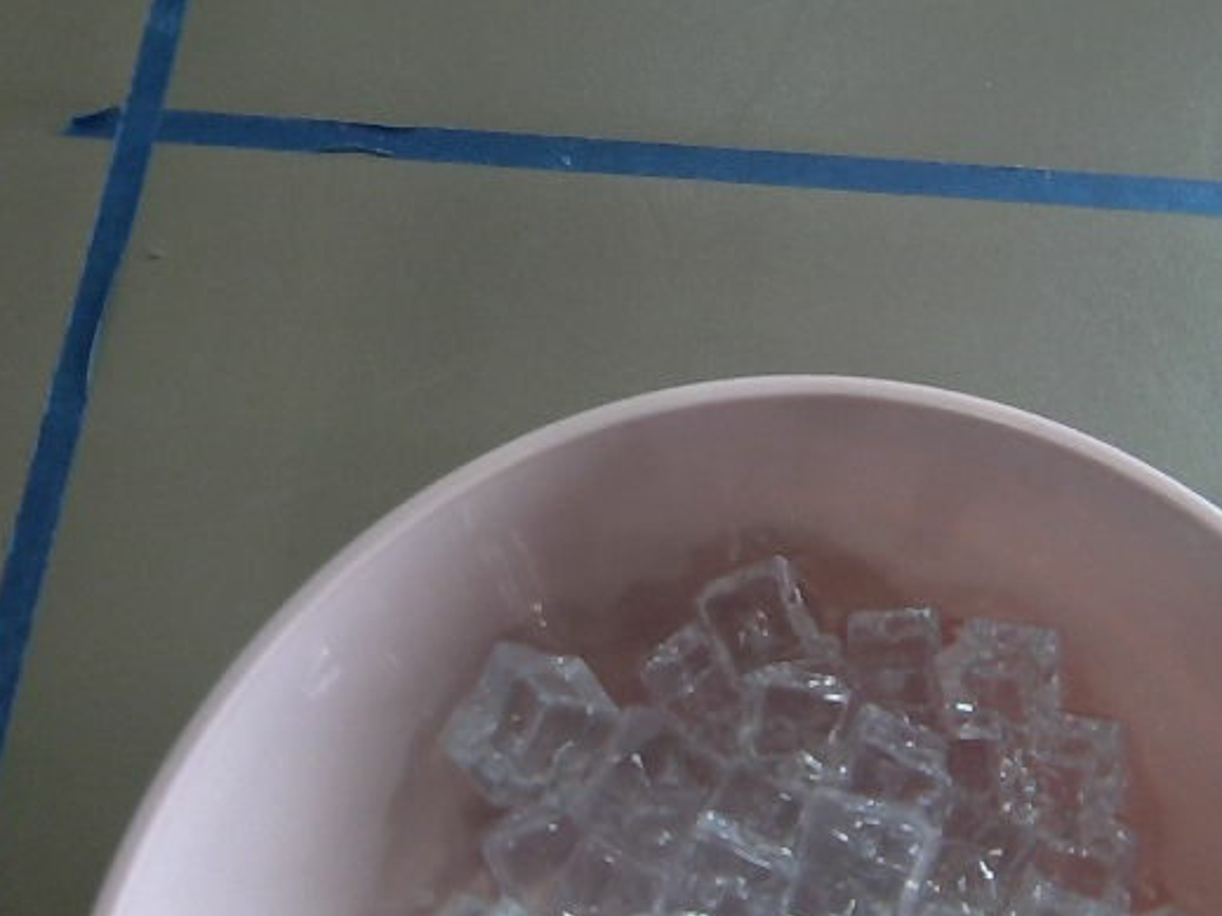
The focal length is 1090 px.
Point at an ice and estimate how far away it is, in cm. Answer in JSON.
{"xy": [526, 733], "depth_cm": 20.7}
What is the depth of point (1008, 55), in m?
0.30
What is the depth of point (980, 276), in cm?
28.2
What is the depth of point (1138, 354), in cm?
27.8
